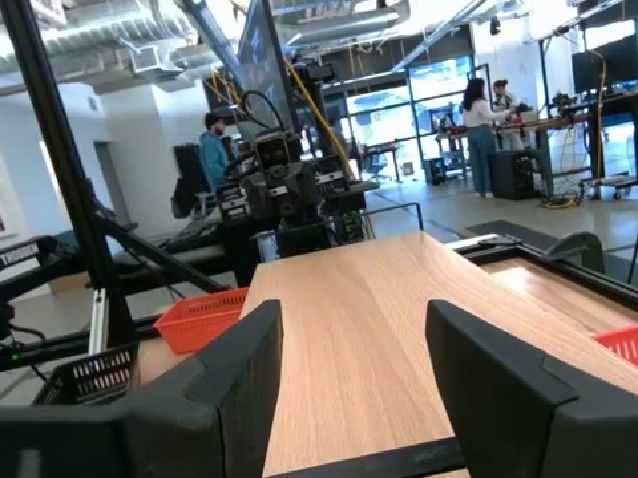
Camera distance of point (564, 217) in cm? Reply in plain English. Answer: It's roughly 401 cm from the lens.
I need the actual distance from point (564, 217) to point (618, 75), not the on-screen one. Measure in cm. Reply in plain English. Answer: Close to 131 cm.
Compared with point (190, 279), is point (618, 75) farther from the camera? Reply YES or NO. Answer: YES
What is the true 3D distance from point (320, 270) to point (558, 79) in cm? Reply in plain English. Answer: Somewhere around 576 cm.
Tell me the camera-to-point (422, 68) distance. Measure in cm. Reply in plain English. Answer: The depth is 533 cm.
